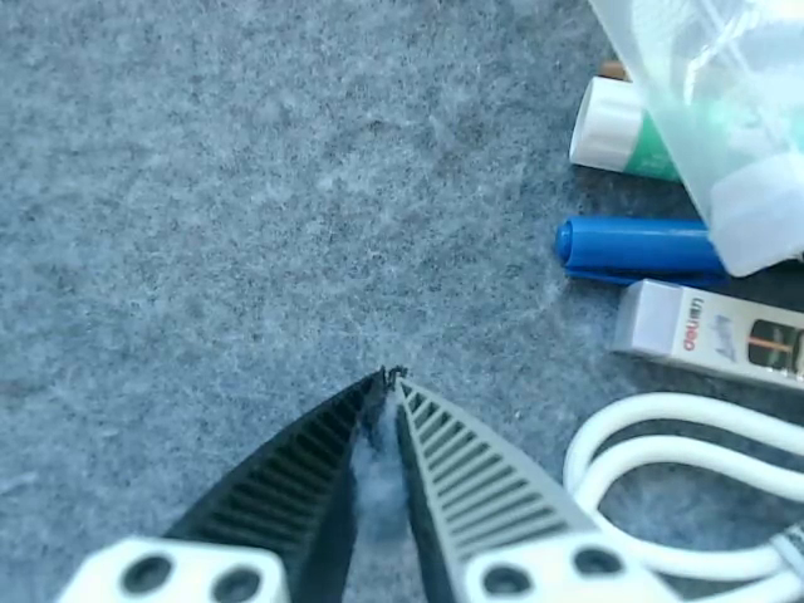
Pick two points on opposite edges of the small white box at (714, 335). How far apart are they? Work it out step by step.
True size ~ 1.7 cm
Edges: (706, 372), (723, 295)
Apparent size = sqrt((723 - 706)**2 + (372 - 295)**2) = 79 px
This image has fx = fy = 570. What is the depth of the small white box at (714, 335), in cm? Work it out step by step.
Distance from the camera = focal length * true size / apparent size = 570 * 1.7 / 79 = 12.3 cm
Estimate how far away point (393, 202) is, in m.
0.14
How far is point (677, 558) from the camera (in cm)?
12.5
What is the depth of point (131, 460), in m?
0.13
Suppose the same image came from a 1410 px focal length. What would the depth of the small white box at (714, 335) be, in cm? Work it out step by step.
Distance from the camera = focal length * true size / apparent size = 1410 * 1.7 / 79 = 30.3 cm
